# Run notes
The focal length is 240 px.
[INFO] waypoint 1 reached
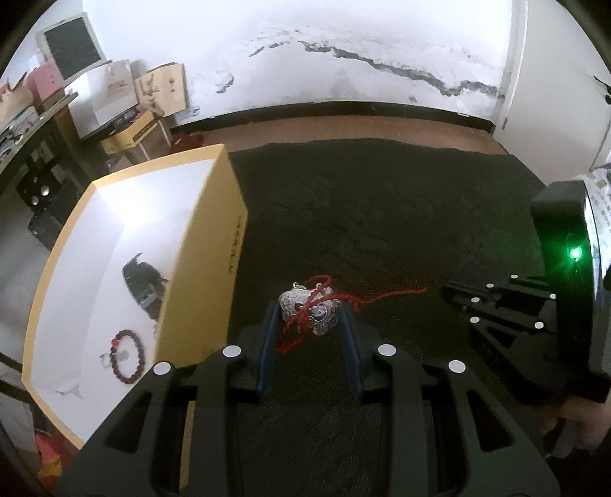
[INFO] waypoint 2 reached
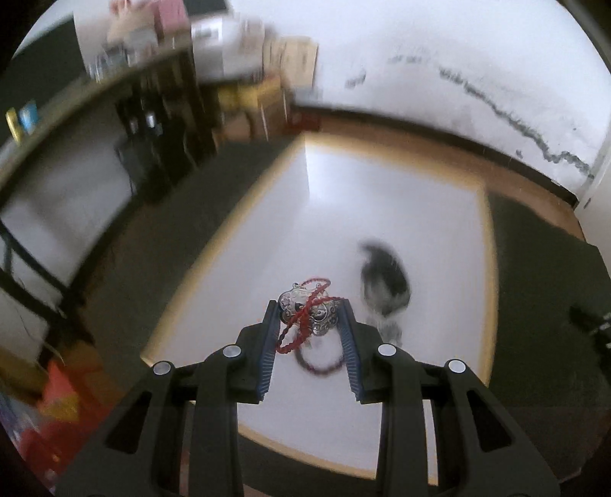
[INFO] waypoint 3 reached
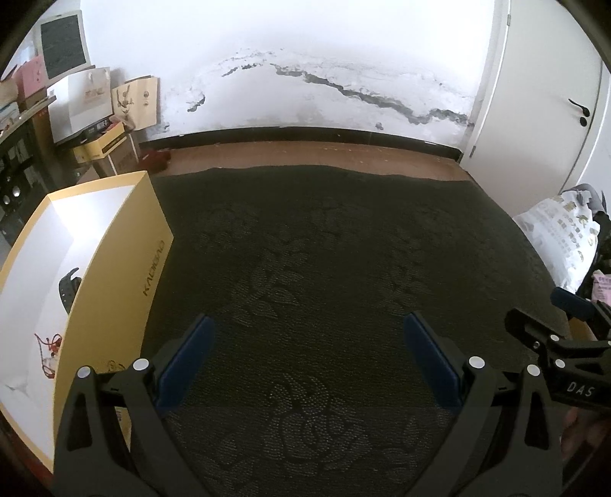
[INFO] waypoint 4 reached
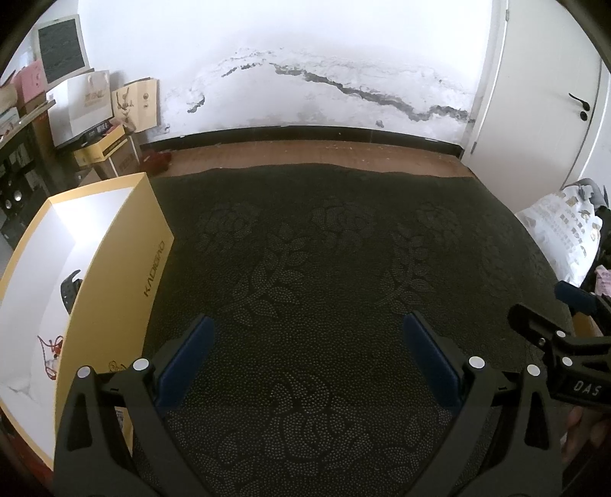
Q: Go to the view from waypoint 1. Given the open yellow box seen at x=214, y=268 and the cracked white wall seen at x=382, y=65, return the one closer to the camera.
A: The open yellow box
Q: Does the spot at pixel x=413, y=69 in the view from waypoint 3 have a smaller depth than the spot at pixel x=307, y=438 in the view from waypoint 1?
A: No
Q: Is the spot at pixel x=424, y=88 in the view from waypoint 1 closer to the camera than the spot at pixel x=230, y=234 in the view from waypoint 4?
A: No
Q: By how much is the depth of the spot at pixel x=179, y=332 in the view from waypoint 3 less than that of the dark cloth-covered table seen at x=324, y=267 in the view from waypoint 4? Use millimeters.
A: 65 millimetres
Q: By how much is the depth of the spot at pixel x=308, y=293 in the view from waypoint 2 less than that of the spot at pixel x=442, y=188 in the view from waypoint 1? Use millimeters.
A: 189 millimetres
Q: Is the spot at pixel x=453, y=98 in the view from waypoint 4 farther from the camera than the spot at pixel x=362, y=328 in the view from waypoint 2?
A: Yes
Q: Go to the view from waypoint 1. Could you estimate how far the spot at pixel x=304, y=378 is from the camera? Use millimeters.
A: 189 millimetres
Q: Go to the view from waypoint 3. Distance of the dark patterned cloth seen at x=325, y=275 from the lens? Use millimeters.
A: 265 millimetres
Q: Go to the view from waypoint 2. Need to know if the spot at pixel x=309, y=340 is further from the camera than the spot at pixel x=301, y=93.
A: No
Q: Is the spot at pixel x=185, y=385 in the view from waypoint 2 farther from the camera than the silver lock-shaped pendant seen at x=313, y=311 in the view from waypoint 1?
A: No
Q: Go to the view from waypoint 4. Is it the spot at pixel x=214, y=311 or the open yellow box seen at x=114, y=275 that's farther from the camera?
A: The spot at pixel x=214, y=311
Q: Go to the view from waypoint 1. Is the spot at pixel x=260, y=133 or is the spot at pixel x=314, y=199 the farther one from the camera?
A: The spot at pixel x=260, y=133
